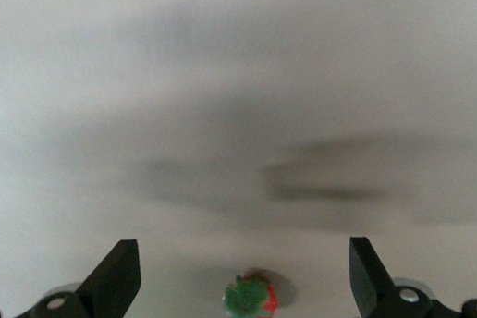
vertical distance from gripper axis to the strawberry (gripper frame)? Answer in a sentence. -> In the wrist view, the vertical jog that puts the tool tip in line with the strawberry is 53 millimeters down.
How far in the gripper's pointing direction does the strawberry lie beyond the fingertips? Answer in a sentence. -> The strawberry lies ahead of the gripper tips, along the gripper axis, by 40 millimeters.
